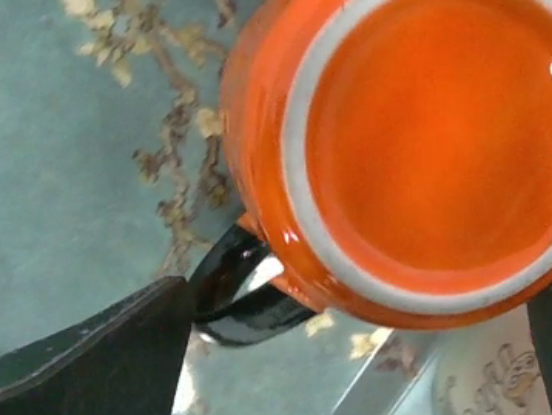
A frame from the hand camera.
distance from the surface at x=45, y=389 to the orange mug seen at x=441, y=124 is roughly 8.1 centimeters
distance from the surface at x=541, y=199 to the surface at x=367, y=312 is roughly 4.3 centimeters
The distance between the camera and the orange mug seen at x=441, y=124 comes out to 11.6 centimeters.
